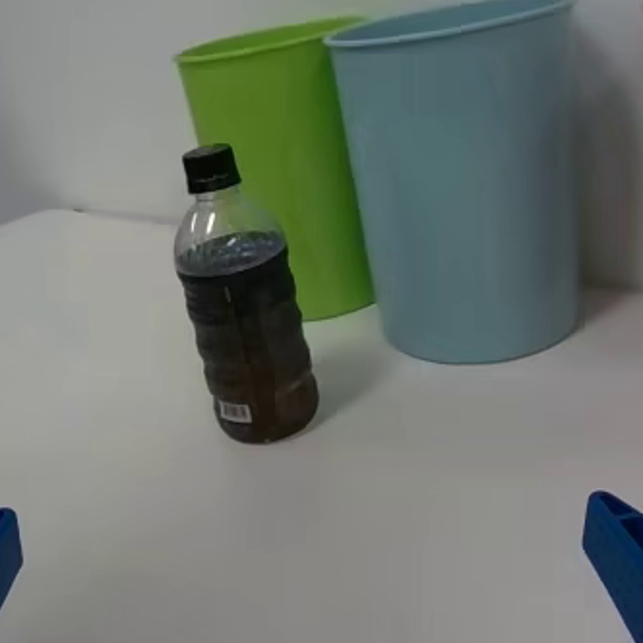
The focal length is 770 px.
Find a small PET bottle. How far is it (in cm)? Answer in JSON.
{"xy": [244, 308], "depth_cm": 44.2}
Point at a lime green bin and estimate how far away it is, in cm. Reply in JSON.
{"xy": [275, 157], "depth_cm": 56.6}
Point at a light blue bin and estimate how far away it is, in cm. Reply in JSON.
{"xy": [465, 177], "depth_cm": 46.3}
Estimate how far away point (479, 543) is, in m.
0.371
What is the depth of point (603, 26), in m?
0.509
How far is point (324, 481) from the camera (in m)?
0.438
